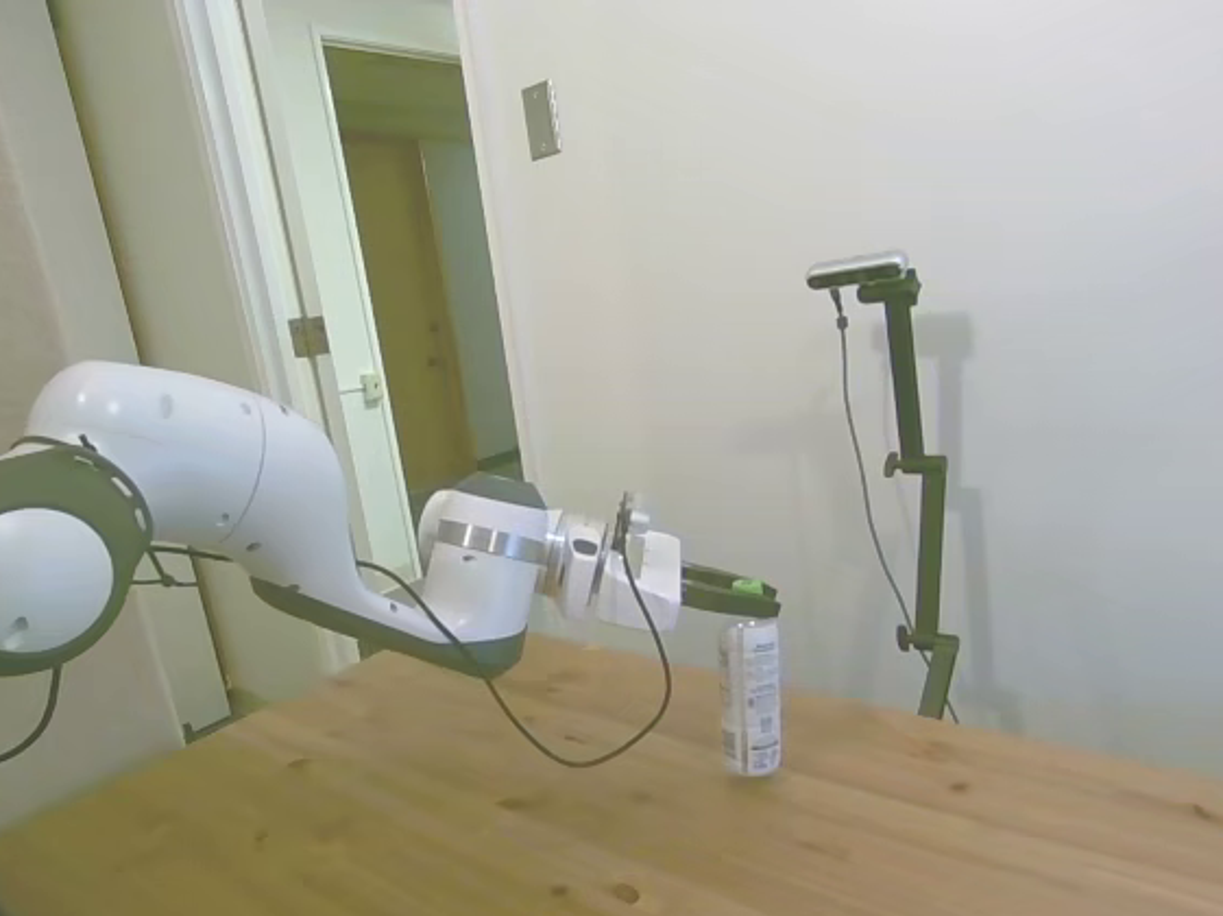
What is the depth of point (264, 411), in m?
0.568
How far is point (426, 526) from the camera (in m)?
0.817
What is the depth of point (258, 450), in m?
0.550
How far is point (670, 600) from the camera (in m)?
0.751
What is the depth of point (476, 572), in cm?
72.0
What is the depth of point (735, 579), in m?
0.856
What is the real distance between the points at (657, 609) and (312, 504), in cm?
31.3
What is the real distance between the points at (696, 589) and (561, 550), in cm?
13.3
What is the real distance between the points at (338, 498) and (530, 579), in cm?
19.8
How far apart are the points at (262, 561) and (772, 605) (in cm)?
46.9
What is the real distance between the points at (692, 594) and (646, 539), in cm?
10.5
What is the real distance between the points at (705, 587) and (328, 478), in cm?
37.7
